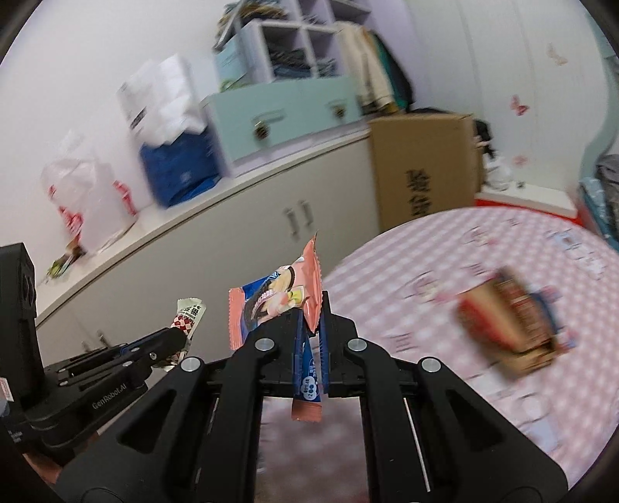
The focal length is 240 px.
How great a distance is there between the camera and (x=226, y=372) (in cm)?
6.2

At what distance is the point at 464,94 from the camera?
1060 mm

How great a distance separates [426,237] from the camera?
13.22 inches

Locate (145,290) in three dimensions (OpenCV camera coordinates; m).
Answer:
(-0.429, 0.136, 0.502)

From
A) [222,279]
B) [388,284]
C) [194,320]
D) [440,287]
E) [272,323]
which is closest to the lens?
[272,323]

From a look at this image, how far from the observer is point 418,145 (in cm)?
86.3

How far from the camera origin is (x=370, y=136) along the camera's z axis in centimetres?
102.8

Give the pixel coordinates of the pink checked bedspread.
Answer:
[503, 271]

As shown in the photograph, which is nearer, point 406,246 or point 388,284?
point 388,284

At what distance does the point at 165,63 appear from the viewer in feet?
1.701

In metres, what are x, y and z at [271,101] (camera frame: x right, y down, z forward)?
(-0.140, -0.492, 0.751)

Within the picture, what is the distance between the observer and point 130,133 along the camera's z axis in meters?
0.712

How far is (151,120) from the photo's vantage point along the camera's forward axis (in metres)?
0.547

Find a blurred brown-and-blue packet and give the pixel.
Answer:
(514, 325)

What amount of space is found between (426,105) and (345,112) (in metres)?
0.689

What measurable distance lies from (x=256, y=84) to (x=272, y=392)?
37.36 inches

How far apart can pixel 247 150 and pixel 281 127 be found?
16.6cm

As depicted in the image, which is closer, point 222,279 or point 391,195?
point 222,279

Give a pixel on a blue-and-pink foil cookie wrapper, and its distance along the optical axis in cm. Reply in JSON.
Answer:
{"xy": [279, 305], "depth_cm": 11.3}

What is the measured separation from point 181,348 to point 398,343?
19.3 cm
